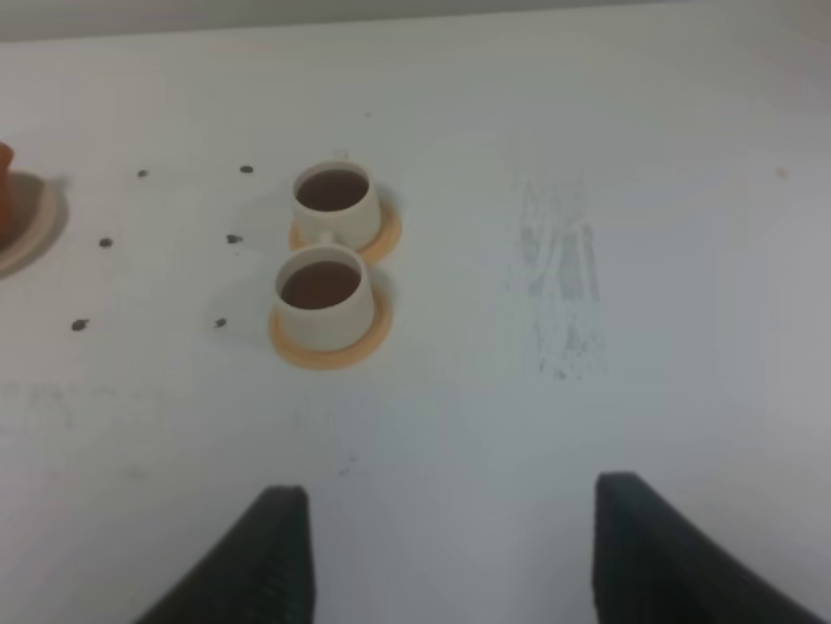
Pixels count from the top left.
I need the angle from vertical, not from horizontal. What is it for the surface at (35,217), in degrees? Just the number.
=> 84
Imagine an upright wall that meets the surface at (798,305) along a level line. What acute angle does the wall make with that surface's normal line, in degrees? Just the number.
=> 0
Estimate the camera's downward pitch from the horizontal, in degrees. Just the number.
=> 49
